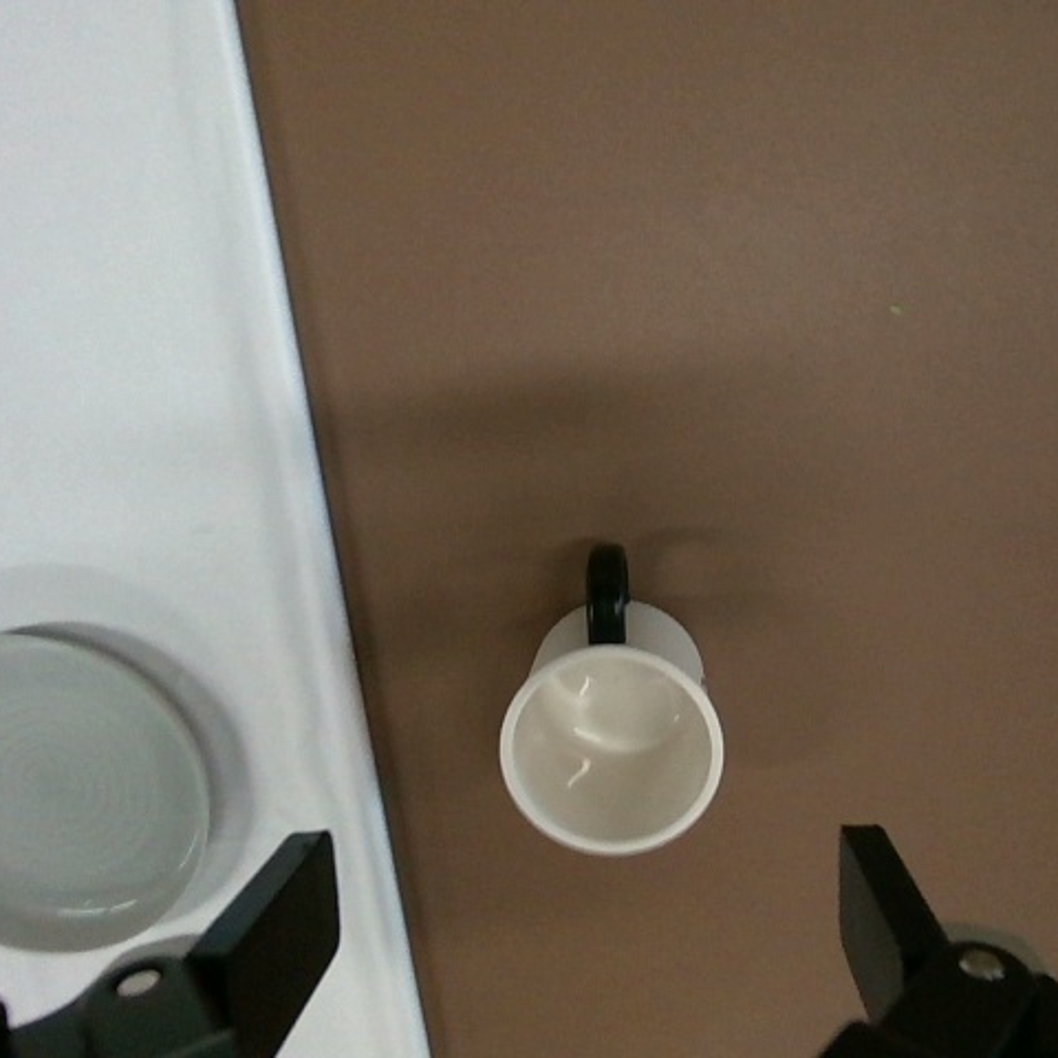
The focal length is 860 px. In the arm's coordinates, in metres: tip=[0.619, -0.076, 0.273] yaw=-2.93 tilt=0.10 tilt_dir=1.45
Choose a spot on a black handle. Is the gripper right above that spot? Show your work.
Black handle: at (607, 571)
Where the gripper would land: (635, 537)
Error right in the picture: about -0.012 m
Error up in the picture: about -0.010 m
Picture right, in the arm's axes = (cos(yaw), sin(yaw)) = (cos(-2.93), sin(-2.93)) = (-0.978, -0.210)
Picture up, in the arm's axes = (-sin(yaw), cos(yaw)) = (0.210, -0.978)
Move = error right * picture right + error up * picture up = -0.012 * (-0.978, -0.210) + (-0.010) * (0.210, -0.978) = (0.010, 0.012) m
Target = tip + move = (0.619, -0.076) + (0.010, 0.012) = (0.629, -0.064) m
Distance to move = sqrt(0.010^2 + 0.012^2) = 0.016 m
Lined up (within 0.02 m)? 0.016 < 0.02, so yes
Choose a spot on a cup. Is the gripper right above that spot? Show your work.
Cup: at (611, 732)
Where the gripper would land: (635, 537)
Error right in the picture: about -0.014 m
Error up in the picture: about -0.105 m
Picture right, in the arm's axes = (cos(yaw), sin(yaw)) = (cos(-2.93), sin(-2.93)) = (-0.978, -0.210)
Picture up, in the arm's axes = (-sin(yaw), cos(yaw)) = (0.210, -0.978)
Move = error right * picture right + error up * picture up = -0.014 * (-0.978, -0.210) + (-0.105) * (0.210, -0.978) = (-0.008, 0.106) m
Target = tip + move = (0.619, -0.076) + (-0.008, 0.106) = (0.611, 0.030) m
Distance to move = sqrt((-0.008)^2 + 0.106^2) = 0.106 m
Lined up (within 0.02 m)? 0.106 >= 0.02, so no
